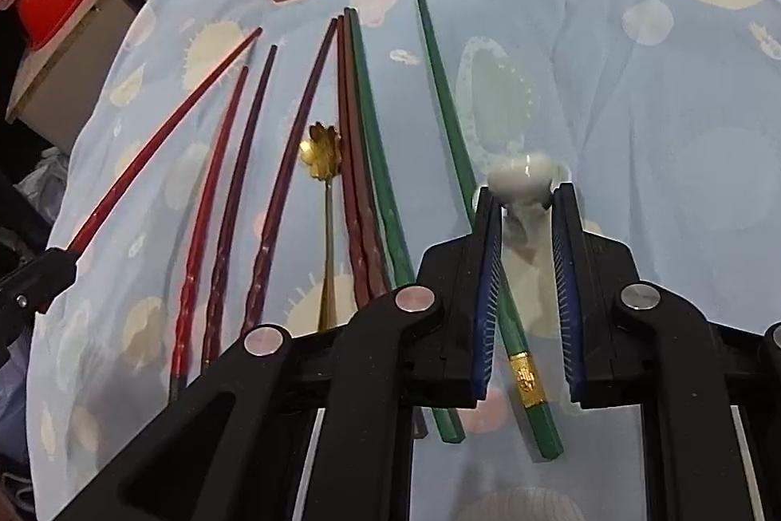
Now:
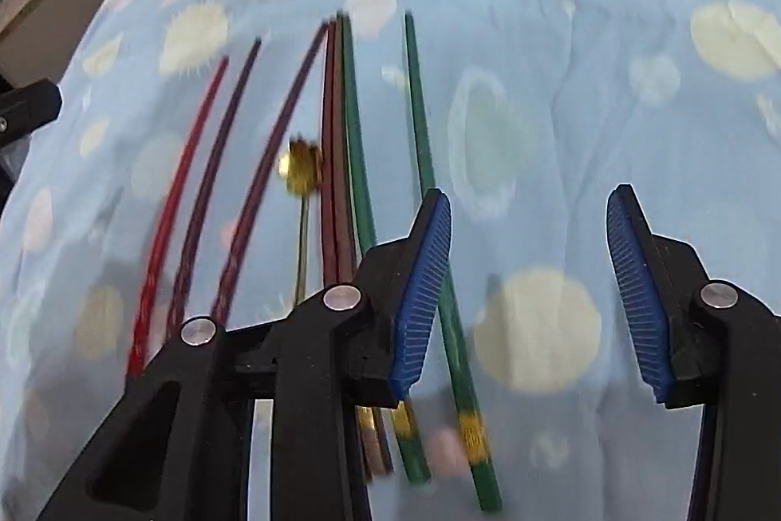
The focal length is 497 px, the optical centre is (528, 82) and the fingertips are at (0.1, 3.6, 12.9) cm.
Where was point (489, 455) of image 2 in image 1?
[544, 397]
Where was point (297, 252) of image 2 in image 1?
[324, 231]
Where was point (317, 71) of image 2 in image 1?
[330, 63]
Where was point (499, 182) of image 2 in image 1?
[508, 138]
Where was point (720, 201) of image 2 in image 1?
[724, 125]
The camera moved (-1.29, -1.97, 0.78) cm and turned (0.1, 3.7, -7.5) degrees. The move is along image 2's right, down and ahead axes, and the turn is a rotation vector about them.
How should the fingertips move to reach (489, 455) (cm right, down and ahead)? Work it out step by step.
Same point in image 1: (544, 397)
Lens distortion: too large to triangulate
Depth by eye ≈ 13.5 cm
Right of the camera ≈ -1.3 cm
Down from the camera ≈ 12.8 cm
Offset = (right, down, depth) − fingertips = (-1.3, 12.8, 13.5) − (0.1, 3.6, 12.9) = (-1.4, 9.2, 0.6) cm
Between the fingers? no
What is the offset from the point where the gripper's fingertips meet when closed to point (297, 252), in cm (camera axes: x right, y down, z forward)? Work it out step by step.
Same point in image 1: (324, 231)
Lens distortion: too large to triangulate
Depth by eye ≈ 19.0 cm
Right of the camera ≈ -10.0 cm
Down from the camera ≈ 7.4 cm
Offset = (right, down, depth) − fingertips = (-10.0, 7.4, 19.0) − (0.1, 3.6, 12.9) = (-10.1, 3.8, 6.1) cm
Between the fingers? no
